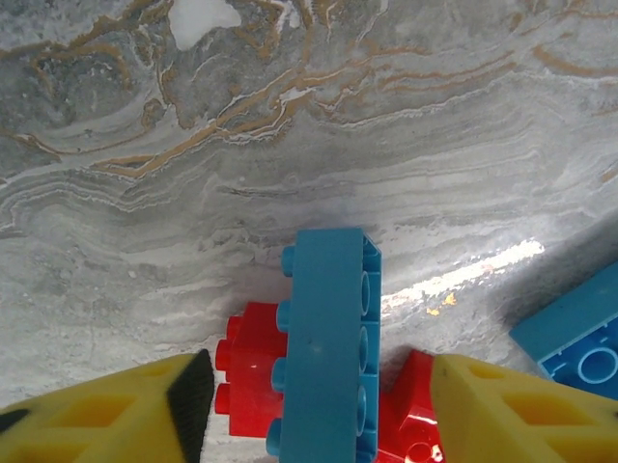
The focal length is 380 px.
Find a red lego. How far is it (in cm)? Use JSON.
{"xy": [249, 351], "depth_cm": 11.0}
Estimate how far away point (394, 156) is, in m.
0.126
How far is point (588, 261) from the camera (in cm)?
13.6
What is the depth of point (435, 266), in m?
0.136
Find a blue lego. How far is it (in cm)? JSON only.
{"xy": [326, 380], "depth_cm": 9.4}
